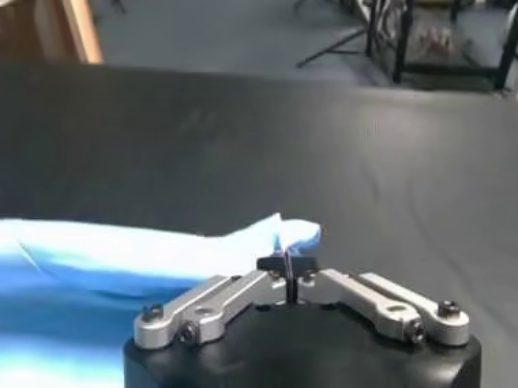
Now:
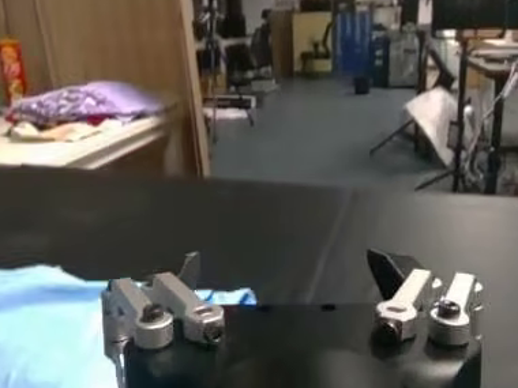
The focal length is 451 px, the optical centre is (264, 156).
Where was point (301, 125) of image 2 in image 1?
out of view
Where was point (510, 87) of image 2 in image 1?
out of view
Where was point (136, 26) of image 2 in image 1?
out of view
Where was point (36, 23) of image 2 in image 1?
out of view
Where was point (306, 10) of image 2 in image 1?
out of view
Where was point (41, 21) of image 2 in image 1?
out of view
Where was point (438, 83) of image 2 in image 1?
out of view
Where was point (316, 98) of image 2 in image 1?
out of view
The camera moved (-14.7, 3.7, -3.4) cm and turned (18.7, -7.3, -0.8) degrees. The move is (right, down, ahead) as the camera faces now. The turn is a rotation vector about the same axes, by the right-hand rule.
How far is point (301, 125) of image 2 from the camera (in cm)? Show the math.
Same point in image 1: out of view, so can't triangulate
Depth ≈ 422.5 cm
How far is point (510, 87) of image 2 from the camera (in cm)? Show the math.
Same point in image 1: out of view, so can't triangulate
Depth ≈ 185.4 cm
